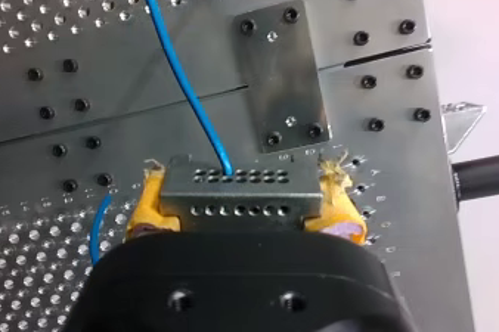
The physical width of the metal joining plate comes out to 5.2 cm.
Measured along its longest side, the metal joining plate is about 10.3 cm.
